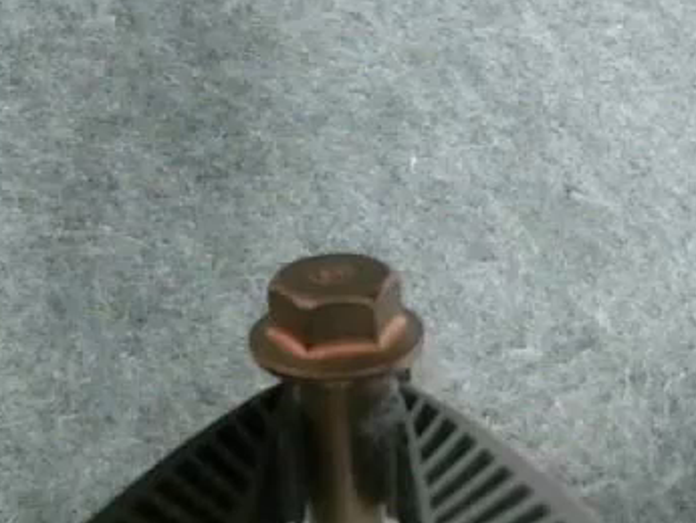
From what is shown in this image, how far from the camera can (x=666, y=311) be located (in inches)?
13.08

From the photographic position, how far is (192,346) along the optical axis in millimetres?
299

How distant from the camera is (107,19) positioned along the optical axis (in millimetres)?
335

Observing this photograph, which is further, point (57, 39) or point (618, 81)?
point (618, 81)

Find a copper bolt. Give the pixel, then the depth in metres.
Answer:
(337, 322), 0.110 metres

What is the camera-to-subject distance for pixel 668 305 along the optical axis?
33.3 cm

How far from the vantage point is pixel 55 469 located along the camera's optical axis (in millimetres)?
279

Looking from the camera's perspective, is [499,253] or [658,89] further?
[658,89]

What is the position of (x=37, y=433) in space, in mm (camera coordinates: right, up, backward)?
(-95, -53, -281)

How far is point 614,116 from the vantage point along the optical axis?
359 mm

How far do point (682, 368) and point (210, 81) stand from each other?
0.200m

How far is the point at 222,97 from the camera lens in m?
0.332

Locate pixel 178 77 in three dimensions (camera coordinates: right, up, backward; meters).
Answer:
(-0.061, 0.066, -0.331)

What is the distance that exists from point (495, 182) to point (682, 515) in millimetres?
134

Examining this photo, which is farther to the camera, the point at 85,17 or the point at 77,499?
the point at 85,17

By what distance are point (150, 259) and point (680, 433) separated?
0.193m

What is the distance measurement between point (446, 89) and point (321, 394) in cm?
25.3

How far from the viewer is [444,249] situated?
0.326 meters
